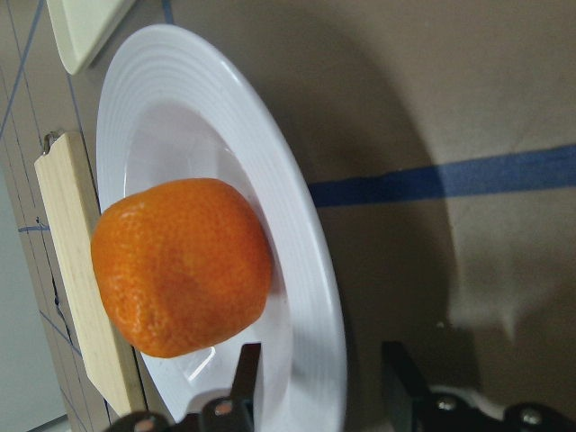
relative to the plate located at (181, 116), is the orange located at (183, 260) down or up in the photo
Down.
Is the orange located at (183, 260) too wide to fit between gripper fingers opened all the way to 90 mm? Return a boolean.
False
